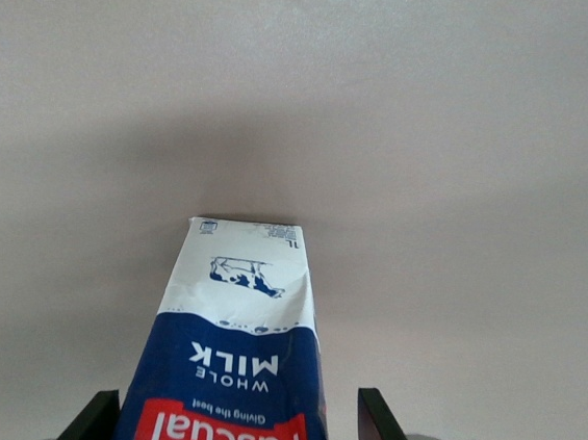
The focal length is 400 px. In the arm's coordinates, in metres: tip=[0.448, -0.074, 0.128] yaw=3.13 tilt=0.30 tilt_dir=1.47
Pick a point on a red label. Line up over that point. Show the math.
Red label: pixel (170, 430)
Where the gripper would land: (253, 261)
Gap right in the picture ≈ -0.016 m
Gap up in the picture ≈ 0.023 m (as if seen from straight overhead; perspective puts the point's pixel below the landing spot)
Picture right, in the arm's axes = (cos(yaw), sin(yaw)) = (cos(3.13), sin(3.13)) = (-1.000, 0.012)
Picture up, in the arm's axes = (-sin(yaw), cos(yaw)) = (-0.012, -1.000)
Move = gap right × picture right + gap up × picture up = -0.016 × (-1.000, 0.012) + 0.023 × (-0.012, -1.000) = (0.016, -0.023) m
Goal = tip + move = (0.448, -0.074) + (0.016, -0.023) = (0.464, -0.097) m
Distance to move = √(0.016² + (-0.023)²) = 0.028 m
Lined up to begin with (within 0.02 m)? 0.028 ≥ 0.02, so no
